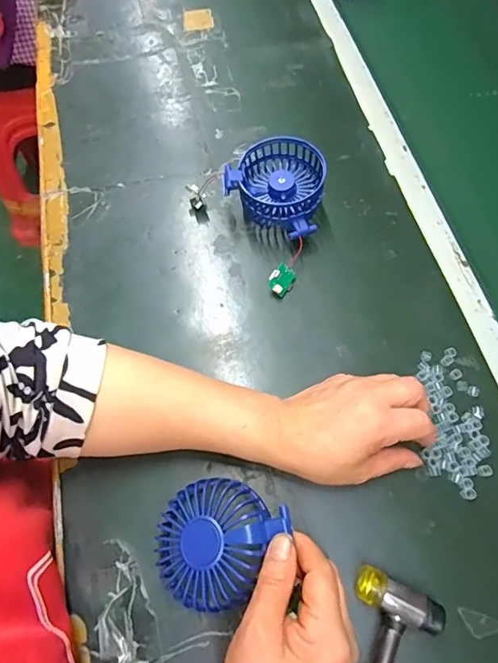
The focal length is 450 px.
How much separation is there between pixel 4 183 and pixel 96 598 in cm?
103.4

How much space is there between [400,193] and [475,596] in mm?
386

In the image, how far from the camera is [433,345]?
0.431 m

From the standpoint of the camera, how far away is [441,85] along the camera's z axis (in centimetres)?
70.1

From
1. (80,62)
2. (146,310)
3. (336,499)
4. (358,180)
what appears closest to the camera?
(336,499)

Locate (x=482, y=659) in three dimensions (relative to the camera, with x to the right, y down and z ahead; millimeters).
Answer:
(170, 237, 342)

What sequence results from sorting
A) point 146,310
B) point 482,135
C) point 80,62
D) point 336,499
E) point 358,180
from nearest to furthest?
point 336,499, point 146,310, point 358,180, point 80,62, point 482,135

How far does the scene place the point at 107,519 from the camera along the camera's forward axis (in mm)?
383

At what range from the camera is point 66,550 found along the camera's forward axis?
37.1 centimetres

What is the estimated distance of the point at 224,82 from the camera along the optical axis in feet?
1.860

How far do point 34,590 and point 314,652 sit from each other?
177mm

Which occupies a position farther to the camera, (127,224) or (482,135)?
(482,135)

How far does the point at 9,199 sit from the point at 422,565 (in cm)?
116.6

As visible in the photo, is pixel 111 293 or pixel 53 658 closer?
pixel 53 658

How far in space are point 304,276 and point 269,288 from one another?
0.039m

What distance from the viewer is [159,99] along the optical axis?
55.4 cm

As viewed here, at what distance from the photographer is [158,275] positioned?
46.1 centimetres

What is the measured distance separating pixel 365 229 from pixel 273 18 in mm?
363

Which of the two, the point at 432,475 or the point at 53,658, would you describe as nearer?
the point at 53,658

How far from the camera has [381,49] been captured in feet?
2.334

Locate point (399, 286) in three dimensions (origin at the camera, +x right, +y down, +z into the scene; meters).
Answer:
(0.157, -0.048, 0.464)

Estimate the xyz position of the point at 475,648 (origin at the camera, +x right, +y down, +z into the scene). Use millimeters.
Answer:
(167, 232, 344)

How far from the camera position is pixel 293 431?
35.2cm
